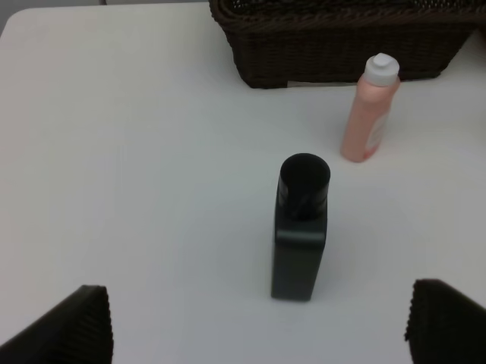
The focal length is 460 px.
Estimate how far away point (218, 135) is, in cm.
49.4
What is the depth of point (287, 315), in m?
0.371
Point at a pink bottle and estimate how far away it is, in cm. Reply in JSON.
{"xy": [378, 83], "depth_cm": 38.2}
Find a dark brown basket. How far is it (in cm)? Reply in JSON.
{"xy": [284, 41], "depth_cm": 47.0}
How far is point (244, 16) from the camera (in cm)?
45.3
